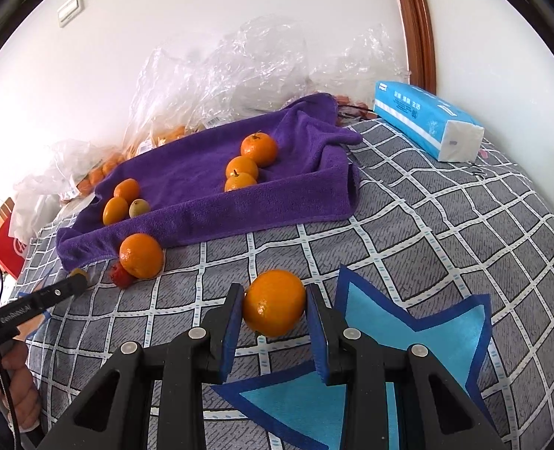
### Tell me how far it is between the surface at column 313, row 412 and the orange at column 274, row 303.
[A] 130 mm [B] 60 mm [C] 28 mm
B

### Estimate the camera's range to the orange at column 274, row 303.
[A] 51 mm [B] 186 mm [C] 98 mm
C

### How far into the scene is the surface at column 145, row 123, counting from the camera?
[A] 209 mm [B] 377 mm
B

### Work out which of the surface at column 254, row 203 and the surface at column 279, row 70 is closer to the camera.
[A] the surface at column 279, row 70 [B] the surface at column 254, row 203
B

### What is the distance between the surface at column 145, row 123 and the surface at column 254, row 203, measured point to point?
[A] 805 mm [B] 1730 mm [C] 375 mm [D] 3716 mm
C

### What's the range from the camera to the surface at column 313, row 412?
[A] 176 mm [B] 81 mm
B

